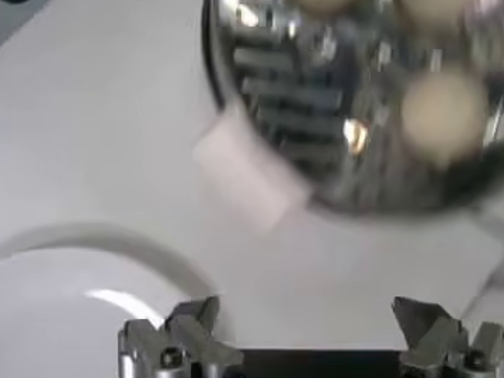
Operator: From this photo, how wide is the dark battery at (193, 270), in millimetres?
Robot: Not in the image.
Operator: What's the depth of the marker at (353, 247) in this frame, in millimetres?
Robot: Marker not found.
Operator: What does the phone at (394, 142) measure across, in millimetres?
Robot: Phone not visible.
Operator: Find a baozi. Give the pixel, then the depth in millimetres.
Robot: (445, 111), 371 mm
